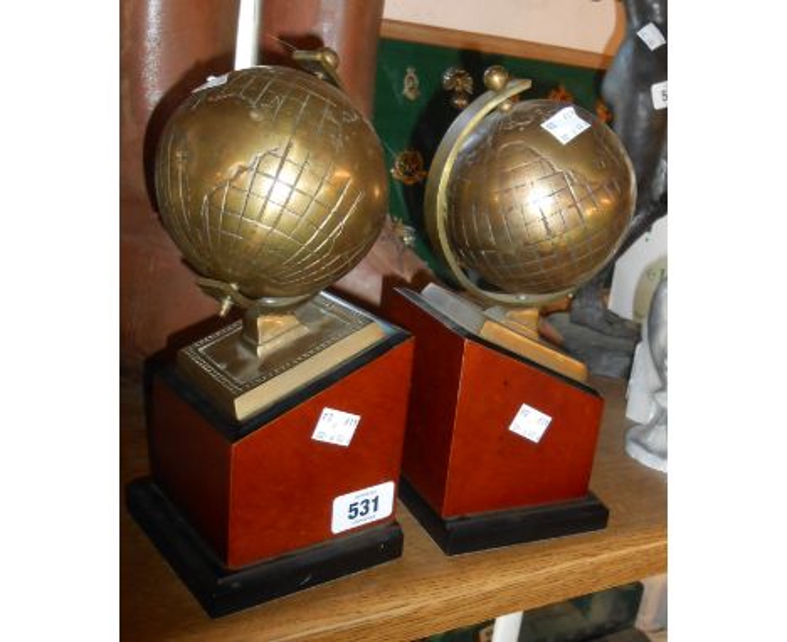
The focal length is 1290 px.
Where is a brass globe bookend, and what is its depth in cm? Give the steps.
Pixel: (293, 347)
Edges: (273, 599), (278, 69)
Size in pixels = sqrt((278 - 273)^2 + (599 - 69)^2) = 530 px
True size ≈ 23.2 cm
Depth = focal length * true size / size in pixels = 1290 * 23.2 / 530 = 56.5 cm
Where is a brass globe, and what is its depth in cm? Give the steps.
Pixel: (271, 182)
Edges: (185, 101), (357, 263)
Size in pixels = sqrt((357 - 185)^2 + (263 - 101)^2) = 236 px
True size ≈ 9.7 cm
Depth = focal length * true size / size in pixels = 1290 * 9.7 / 236 = 53.0 cm
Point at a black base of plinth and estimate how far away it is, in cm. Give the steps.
Pixel: (258, 575)
Edges: (137, 521), (399, 555)
Size in pixels = sqrt((399 - 137)^2 + (555 - 521)^2) = 264 px
True size ≈ 12.0 cm
Depth = focal length * true size / size in pixels = 1290 * 12.0 / 264 = 58.6 cm
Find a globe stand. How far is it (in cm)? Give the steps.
Pixel: (278, 452)
Edges: (194, 594), (362, 311)
Size in pixels = sqrt((362 - 194)^2 + (594 - 311)^2) = 329 px
True size ≈ 14.7 cm
Depth = focal length * true size / size in pixels = 1290 * 14.7 / 329 = 57.6 cm
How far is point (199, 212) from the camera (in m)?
0.53
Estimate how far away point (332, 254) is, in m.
0.55
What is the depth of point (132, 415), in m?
0.72
